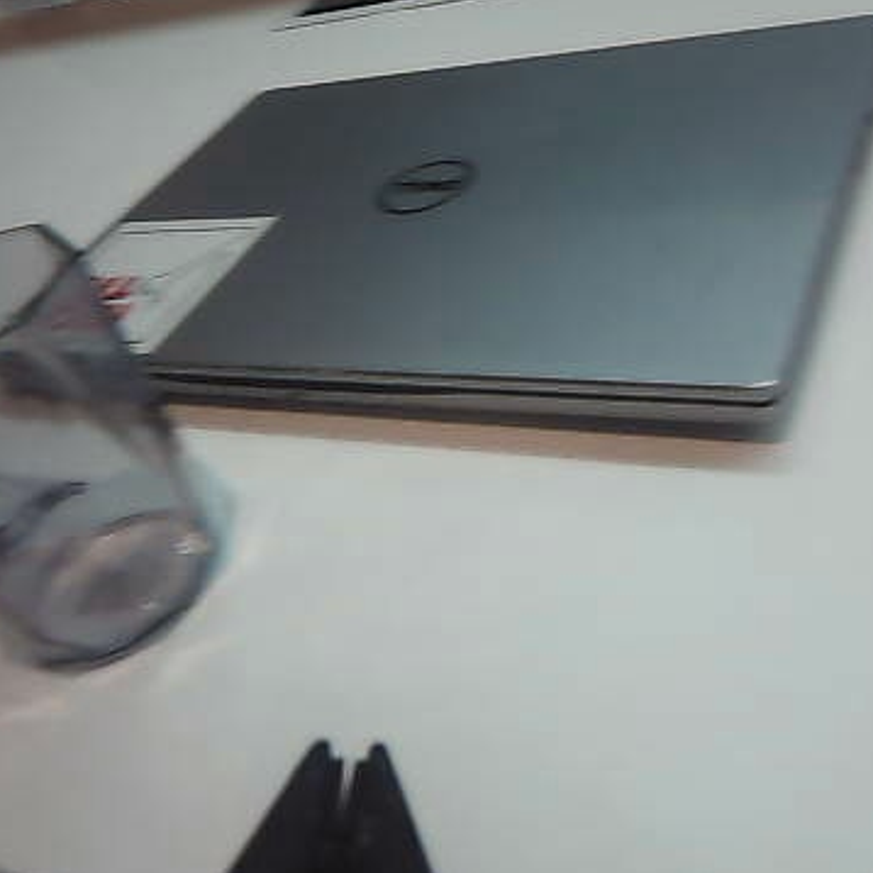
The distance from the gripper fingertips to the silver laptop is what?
Approx. 290 mm.
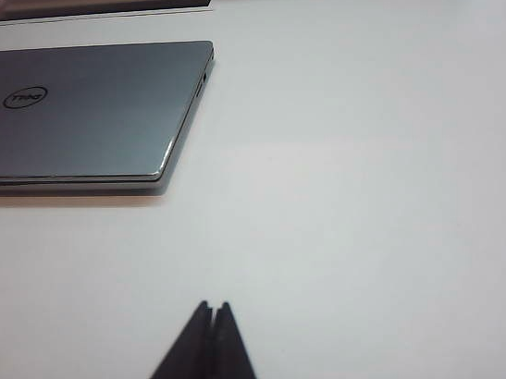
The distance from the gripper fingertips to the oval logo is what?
Approx. 379 mm.
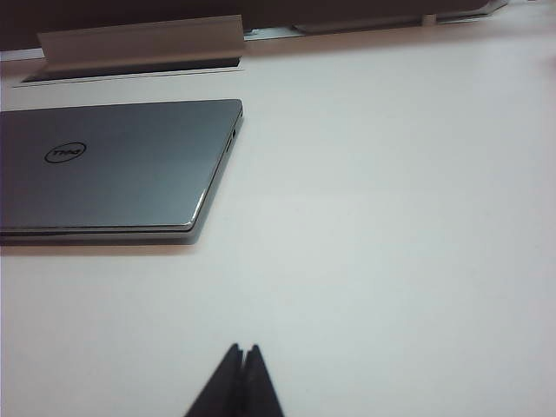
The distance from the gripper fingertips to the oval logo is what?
Approx. 379 mm.
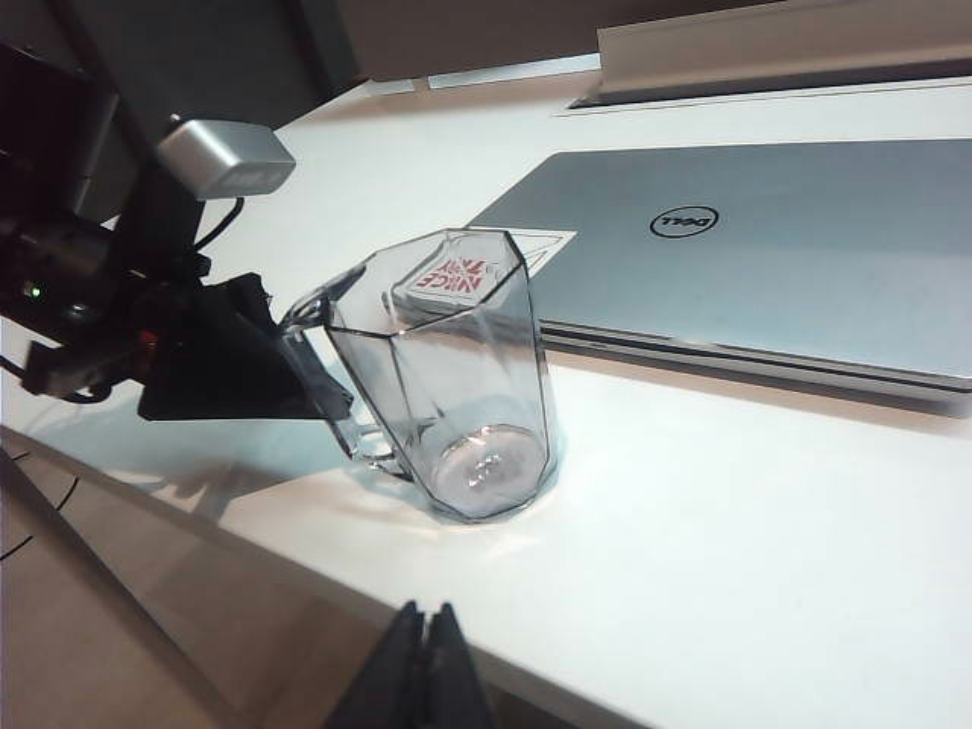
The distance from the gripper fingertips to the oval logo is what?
Approx. 364 mm.
